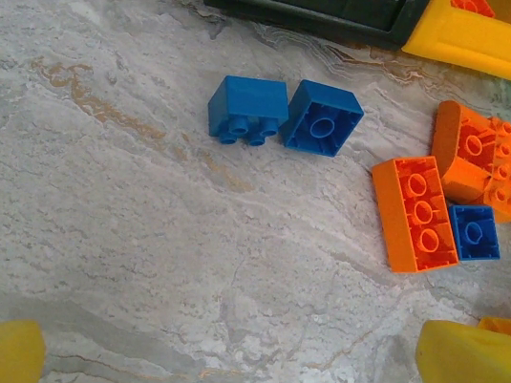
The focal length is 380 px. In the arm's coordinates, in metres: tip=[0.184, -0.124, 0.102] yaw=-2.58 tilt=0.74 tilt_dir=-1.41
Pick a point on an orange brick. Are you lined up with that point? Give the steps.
Orange brick: at (417, 212)
Where the gripper would land, going straight down: (165, 316)
Offset right in the image ≈ 0.140 m
Offset up in the image ≈ 0.055 m
Image right, in the arm's axes = (cos(yaw), sin(yaw)) = (cos(-2.58), sin(-2.58)) = (-0.846, -0.533)
Image up, in the arm's axes = (-sin(yaw), cos(yaw)) = (0.533, -0.846)
Move = offset right × image right + offset up × image up = 0.140 × (-0.846, -0.533) + 0.055 × (0.533, -0.846) = (-0.089, -0.121) m
New position = tip + move = (0.184, -0.124) + (-0.089, -0.121) = (0.095, -0.245) m
Distance to move = √((-0.089)² + (-0.121)²) = 0.150 m
Lined up (within 0.02 m)? 0.150 ≥ 0.02, so no
